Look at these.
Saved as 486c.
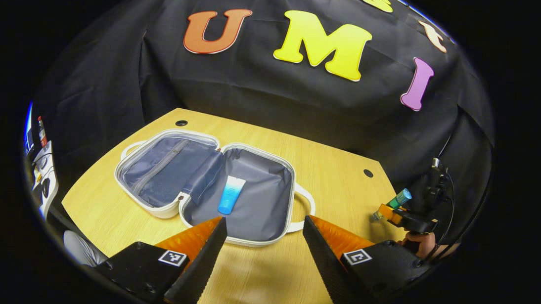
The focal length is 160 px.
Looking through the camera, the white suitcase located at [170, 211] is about 0.225 m away.
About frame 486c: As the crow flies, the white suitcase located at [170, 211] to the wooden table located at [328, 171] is 0.510 m.
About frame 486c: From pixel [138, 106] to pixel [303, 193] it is 0.889 m.
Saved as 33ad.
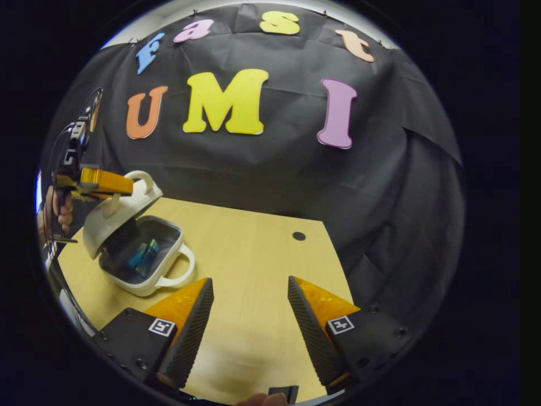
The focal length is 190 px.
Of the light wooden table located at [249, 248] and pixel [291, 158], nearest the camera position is the light wooden table located at [249, 248].
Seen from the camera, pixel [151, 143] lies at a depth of 0.743 m.
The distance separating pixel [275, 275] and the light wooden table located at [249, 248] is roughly 0.154 m.
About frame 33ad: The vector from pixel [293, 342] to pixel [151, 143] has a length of 1.062 m.
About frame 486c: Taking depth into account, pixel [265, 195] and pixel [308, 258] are 0.204 m apart.
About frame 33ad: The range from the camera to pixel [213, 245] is 0.599 m.
